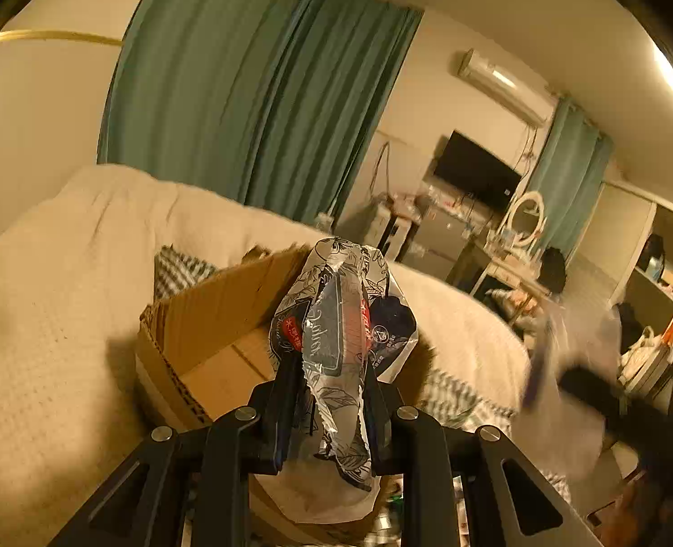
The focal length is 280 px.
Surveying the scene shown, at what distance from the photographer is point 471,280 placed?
6.586ft

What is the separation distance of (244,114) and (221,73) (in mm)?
571

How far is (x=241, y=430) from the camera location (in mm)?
62

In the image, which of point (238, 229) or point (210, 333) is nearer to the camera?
point (210, 333)

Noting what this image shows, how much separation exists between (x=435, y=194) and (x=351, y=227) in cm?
75.7

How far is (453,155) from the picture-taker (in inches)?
75.65

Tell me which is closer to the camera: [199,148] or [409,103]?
[199,148]

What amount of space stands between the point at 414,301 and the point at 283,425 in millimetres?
539

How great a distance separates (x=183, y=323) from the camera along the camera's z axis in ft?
0.71

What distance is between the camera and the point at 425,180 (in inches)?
81.16

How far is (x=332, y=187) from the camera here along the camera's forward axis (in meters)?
2.22

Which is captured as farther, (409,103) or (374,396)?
(409,103)

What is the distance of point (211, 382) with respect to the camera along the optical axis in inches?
11.49

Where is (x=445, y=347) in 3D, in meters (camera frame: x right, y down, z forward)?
(0.221, 0.146, 0.513)

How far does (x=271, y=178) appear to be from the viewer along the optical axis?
2.23 m

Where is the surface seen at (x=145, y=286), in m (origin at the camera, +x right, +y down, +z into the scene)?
(-0.284, 0.016, 0.341)

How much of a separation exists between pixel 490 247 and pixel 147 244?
223.5 cm

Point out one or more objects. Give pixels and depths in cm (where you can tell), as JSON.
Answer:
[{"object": "cream quilted bedspread", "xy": [55, 307]}, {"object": "open brown corrugated cardboard box", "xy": [213, 334], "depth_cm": 28.3}, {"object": "crinkled silver-and-black printed foil packet", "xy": [339, 329], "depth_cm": 9.9}]
